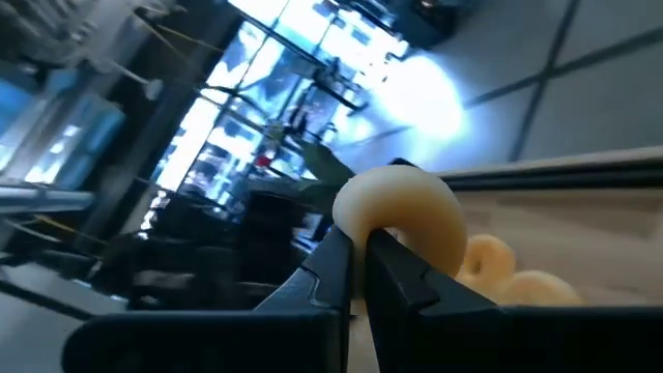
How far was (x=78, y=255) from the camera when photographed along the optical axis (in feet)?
12.88

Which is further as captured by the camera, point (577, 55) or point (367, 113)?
point (367, 113)

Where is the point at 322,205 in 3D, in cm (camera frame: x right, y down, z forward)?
(-1.0, 3.3, 54.2)

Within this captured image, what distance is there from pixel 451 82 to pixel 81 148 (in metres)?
3.77

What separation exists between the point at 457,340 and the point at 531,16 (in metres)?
2.75

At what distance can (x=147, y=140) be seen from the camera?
13.524 ft

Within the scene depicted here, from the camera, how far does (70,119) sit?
3251 millimetres

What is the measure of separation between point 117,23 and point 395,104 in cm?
304.7

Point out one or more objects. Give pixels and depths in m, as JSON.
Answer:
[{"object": "whitish donut", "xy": [407, 211], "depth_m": 0.094}]

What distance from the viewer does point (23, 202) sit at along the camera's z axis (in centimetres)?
259.5

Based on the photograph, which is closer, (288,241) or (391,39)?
(288,241)

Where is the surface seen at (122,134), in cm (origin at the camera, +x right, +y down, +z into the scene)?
(-250.1, -61.2, 405.7)

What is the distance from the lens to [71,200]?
339.2 cm

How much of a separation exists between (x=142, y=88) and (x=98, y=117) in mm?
623

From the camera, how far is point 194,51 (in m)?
4.24

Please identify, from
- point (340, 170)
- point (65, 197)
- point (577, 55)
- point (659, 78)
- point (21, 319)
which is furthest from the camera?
point (21, 319)

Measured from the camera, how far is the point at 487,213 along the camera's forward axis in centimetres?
44.0

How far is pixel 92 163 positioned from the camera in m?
3.88
